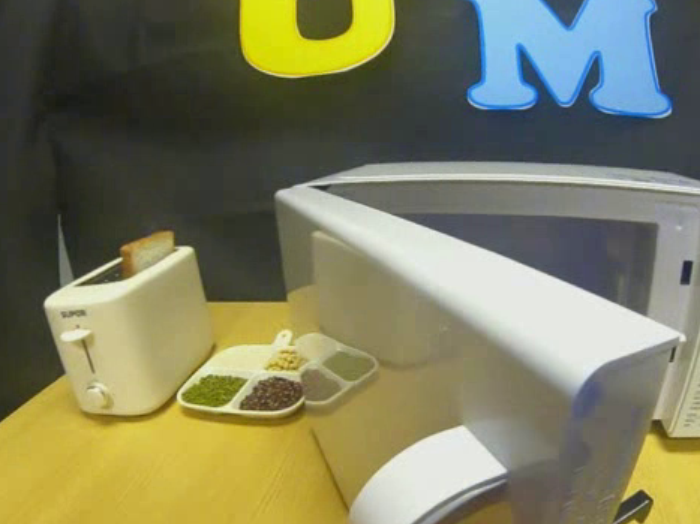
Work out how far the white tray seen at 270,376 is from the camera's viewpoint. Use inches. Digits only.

21.3

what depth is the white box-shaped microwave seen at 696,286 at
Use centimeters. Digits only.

30.8

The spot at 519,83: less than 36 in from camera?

Yep.

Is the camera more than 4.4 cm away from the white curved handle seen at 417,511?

Yep.

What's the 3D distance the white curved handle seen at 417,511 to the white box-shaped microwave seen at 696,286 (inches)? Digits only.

13.0

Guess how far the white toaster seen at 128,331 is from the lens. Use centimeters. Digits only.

46.2

